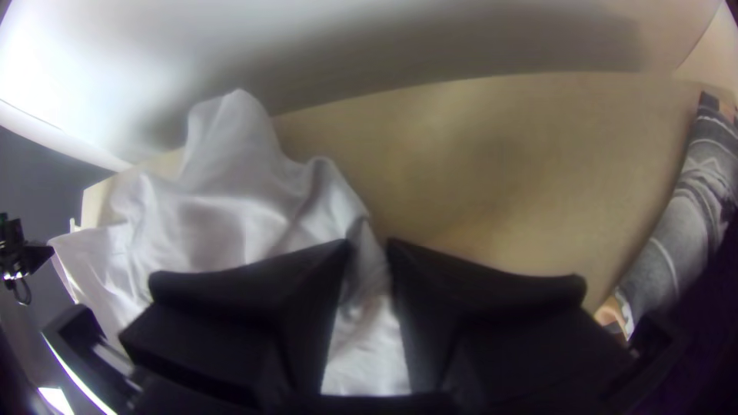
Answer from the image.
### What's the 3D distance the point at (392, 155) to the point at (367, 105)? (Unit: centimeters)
around 3.1 centimeters

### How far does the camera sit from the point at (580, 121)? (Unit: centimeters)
around 9.7 centimeters

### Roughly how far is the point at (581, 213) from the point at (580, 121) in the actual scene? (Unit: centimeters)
around 4.5 centimeters

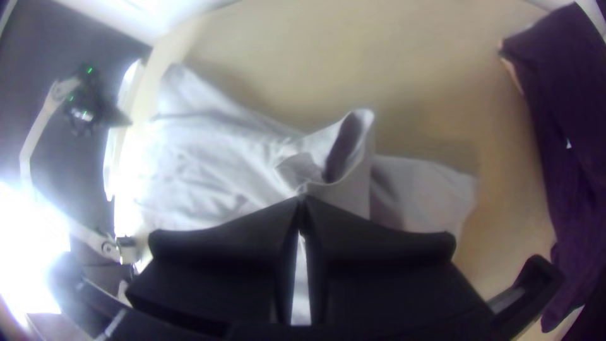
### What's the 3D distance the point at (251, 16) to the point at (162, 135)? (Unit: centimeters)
around 30.8 centimeters

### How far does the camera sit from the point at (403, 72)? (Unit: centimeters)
around 20.8 centimeters

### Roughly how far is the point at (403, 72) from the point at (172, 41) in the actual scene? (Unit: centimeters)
around 62.3 centimeters

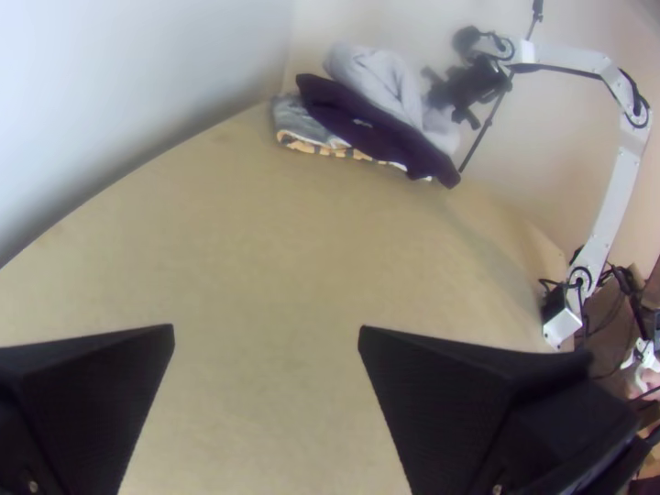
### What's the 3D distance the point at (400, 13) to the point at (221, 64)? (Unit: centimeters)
around 56.6 centimeters

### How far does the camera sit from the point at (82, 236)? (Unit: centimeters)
around 28.5 centimeters

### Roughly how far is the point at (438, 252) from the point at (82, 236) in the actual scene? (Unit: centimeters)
around 47.4 centimeters

